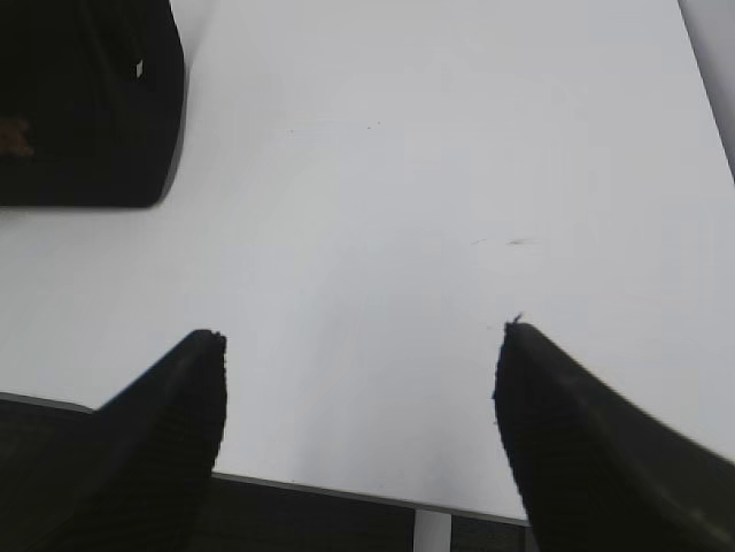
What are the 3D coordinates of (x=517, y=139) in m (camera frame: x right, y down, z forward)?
(0.115, -0.090, 0.441)

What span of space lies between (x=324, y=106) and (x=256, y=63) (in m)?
0.071

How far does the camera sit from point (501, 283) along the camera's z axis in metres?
0.372

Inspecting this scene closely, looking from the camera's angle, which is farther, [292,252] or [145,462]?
[292,252]

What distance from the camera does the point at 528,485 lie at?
0.104m

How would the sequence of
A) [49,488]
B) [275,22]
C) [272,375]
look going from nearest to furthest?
1. [49,488]
2. [272,375]
3. [275,22]

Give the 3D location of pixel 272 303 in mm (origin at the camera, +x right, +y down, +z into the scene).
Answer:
(-61, 30, 351)

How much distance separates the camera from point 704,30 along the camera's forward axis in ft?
1.714

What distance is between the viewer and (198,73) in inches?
17.75

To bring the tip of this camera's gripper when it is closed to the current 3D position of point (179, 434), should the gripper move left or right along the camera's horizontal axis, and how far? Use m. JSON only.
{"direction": "left", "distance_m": 0.030}

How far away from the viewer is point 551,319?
361 millimetres

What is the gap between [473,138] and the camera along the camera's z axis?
17.25 inches

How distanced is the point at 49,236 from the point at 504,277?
295 millimetres

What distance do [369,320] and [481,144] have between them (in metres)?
0.176

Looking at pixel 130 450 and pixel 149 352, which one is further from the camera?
pixel 149 352

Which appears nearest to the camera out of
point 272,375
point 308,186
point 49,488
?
point 49,488

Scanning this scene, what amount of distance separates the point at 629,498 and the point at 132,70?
37.4 centimetres

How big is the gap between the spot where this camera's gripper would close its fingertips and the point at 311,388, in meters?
0.212

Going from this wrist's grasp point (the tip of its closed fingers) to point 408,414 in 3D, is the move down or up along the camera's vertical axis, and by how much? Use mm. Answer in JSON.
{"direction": "down", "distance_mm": 65}

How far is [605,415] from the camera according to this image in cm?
8.3

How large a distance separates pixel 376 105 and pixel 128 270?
223mm

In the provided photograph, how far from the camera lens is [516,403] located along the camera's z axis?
0.108 metres

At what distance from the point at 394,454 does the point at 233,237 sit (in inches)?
6.76

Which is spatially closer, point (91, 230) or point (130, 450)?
point (130, 450)

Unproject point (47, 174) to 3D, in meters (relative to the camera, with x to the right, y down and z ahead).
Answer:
(-0.192, -0.048, 0.338)

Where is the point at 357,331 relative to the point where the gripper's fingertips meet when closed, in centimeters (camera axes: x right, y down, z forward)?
(-0.6, 2.2, 22.4)

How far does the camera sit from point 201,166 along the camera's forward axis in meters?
0.402
